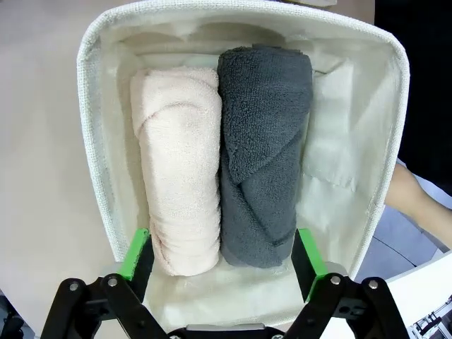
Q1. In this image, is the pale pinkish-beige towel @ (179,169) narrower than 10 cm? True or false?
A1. True.

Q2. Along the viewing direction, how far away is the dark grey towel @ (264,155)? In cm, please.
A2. 20.1 cm.

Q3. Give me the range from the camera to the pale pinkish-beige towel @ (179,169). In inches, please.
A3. 7.5 in.

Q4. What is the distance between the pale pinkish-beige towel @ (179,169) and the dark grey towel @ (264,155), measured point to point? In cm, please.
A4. 6.7 cm.

